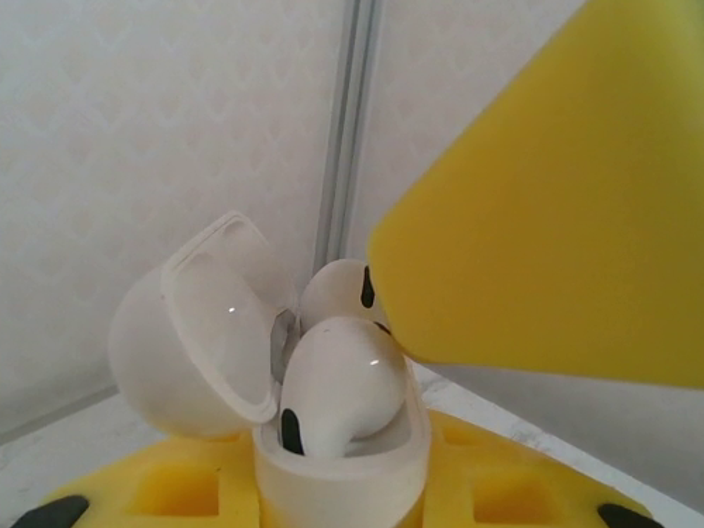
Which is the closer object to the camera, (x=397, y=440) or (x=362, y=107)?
(x=397, y=440)

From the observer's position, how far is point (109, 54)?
47.6cm

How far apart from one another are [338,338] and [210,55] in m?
0.562

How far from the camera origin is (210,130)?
1.956ft

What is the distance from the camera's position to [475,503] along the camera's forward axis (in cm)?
6.6

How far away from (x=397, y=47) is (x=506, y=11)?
0.146 m

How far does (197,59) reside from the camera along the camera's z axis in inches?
21.65

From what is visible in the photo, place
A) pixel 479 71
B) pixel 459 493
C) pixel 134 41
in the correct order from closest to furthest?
pixel 459 493 < pixel 134 41 < pixel 479 71

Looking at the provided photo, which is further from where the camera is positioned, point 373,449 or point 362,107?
point 362,107

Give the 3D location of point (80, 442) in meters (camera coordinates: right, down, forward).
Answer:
(-0.260, 0.172, 0.514)

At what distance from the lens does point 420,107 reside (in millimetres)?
713

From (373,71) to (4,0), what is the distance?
44.6cm

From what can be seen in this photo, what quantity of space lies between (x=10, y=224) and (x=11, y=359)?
137 mm

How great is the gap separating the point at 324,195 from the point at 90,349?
38.2 centimetres

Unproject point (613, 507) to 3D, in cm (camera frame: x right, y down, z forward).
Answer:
(2.8, 2.6, 5.9)

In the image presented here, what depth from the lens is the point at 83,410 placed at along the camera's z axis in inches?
21.85

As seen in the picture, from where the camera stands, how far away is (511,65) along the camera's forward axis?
0.629 m

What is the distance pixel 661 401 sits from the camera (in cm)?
61.8

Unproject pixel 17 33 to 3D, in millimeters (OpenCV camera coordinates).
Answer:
(-256, -177, 412)

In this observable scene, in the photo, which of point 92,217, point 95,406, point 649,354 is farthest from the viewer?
point 95,406

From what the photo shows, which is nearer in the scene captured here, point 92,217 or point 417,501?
point 417,501

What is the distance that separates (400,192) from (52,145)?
44.2 cm

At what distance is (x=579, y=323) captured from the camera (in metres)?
0.045
